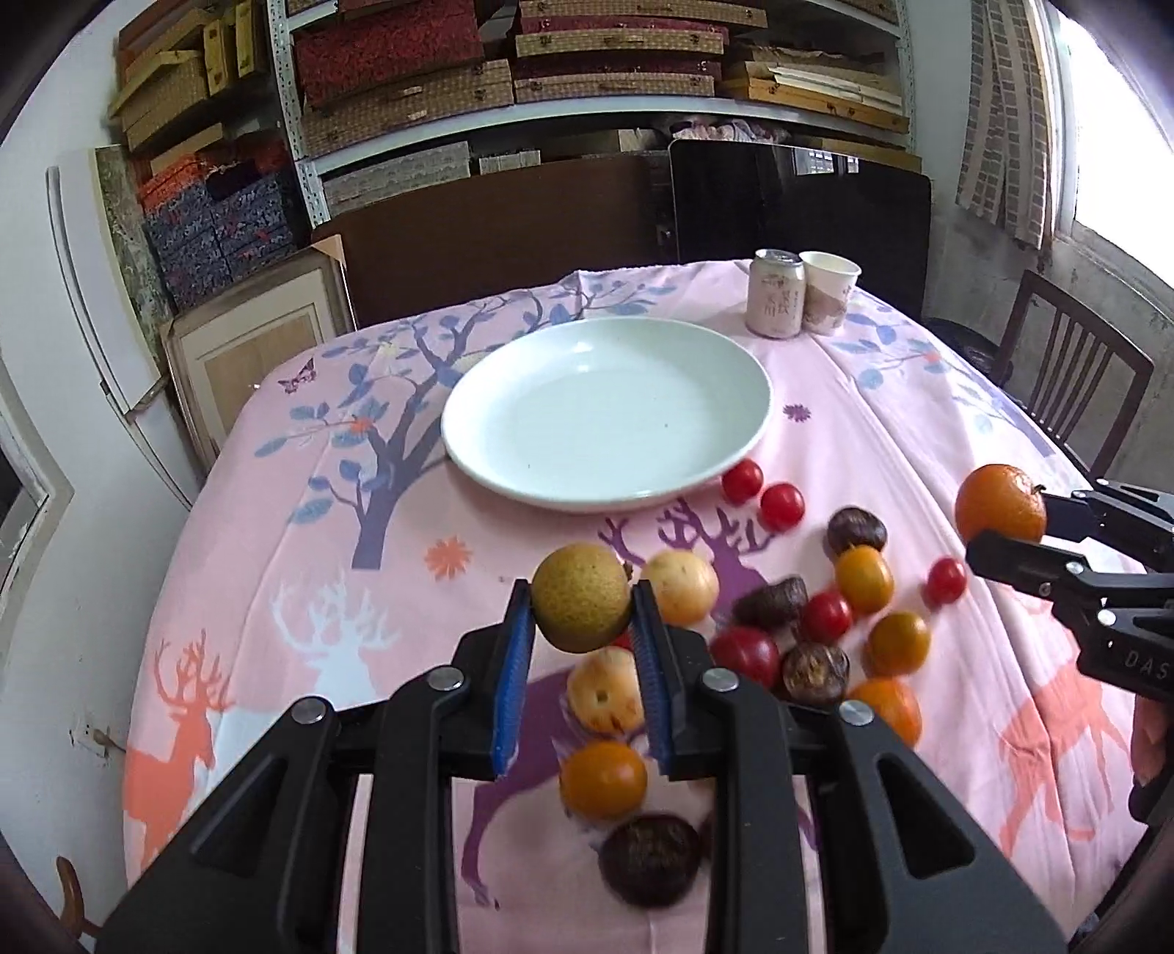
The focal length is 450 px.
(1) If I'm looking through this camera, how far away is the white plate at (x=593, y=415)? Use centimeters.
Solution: It's 36.3 centimeters away.
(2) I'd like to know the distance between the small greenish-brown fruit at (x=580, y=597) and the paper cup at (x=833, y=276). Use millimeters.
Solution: It's about 462 millimeters.
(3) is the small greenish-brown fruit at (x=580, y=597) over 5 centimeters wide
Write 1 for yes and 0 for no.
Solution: 0
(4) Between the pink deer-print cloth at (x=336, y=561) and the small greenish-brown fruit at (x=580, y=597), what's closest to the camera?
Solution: The small greenish-brown fruit sits closer.
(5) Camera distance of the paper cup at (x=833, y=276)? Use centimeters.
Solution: The depth is 38.9 centimeters.
